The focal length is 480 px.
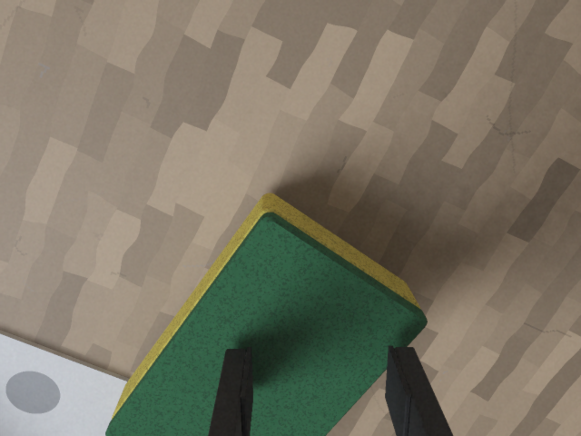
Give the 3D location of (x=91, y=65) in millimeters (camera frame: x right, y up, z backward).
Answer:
(-61, 47, -148)

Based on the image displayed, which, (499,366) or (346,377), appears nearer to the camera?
(346,377)

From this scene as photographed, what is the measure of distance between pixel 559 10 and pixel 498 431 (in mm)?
166

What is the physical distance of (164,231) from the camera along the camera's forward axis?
16.7cm

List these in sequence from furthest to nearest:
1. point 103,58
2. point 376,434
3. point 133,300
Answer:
point 376,434 > point 133,300 > point 103,58

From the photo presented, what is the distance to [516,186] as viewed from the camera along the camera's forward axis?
168mm

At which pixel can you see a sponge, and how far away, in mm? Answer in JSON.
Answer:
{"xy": [290, 325], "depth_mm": 150}

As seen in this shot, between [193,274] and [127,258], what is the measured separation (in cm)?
2.4

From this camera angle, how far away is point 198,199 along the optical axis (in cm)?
16.4

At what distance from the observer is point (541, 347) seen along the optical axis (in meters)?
0.191

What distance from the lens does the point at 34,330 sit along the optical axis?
0.178m

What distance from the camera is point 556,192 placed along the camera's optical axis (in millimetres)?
169

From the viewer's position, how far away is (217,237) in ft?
0.554

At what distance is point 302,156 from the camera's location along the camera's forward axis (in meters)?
0.160

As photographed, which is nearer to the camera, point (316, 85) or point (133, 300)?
point (316, 85)

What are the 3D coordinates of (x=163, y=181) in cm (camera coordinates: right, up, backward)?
(-4.3, 1.2, -16.1)

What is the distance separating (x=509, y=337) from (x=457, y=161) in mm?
77

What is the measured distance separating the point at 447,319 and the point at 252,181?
0.303 feet
